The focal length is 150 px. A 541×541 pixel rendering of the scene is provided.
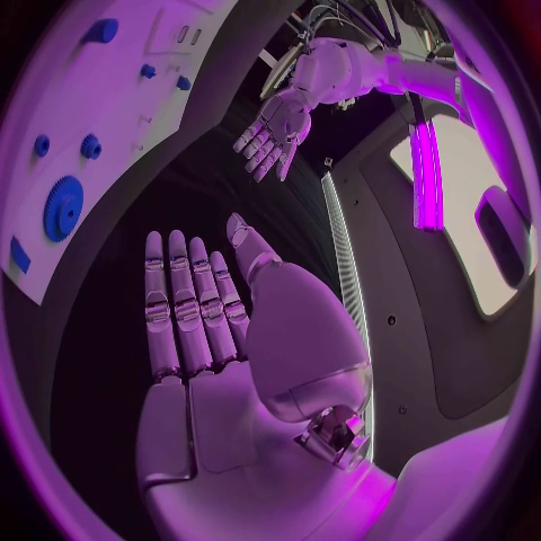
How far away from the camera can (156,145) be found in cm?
23.8

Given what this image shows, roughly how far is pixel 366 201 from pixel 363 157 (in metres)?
0.75

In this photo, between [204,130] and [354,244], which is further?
[354,244]

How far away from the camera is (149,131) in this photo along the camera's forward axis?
0.18 metres

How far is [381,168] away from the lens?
4.815ft

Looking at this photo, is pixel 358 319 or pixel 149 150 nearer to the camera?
pixel 149 150

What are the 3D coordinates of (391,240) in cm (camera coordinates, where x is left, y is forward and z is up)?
(-122.1, 118.0, 22.4)

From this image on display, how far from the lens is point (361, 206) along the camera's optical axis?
5.159 feet

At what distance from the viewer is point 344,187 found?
6.188ft

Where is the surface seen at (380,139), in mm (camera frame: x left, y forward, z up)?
(-1701, 1574, 1560)

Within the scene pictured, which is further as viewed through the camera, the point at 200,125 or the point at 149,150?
the point at 200,125

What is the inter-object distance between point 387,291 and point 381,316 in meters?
0.19

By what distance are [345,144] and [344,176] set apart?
1.666ft

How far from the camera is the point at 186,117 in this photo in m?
0.29

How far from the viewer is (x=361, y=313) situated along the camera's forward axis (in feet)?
3.85

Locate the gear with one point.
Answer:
[63,206]

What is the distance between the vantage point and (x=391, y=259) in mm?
1137

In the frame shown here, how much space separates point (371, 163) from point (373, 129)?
0.72 meters
